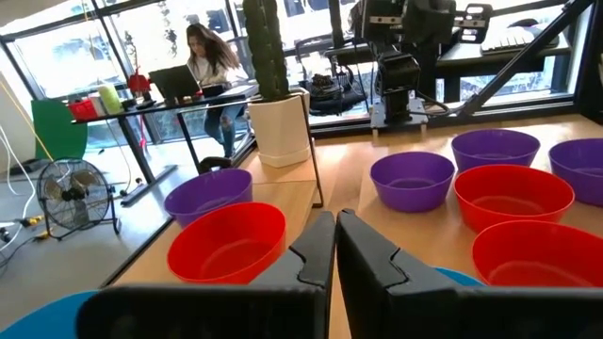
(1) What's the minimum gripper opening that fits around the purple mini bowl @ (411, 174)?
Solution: 0.114 m
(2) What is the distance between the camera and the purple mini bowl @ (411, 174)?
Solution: 0.500 m
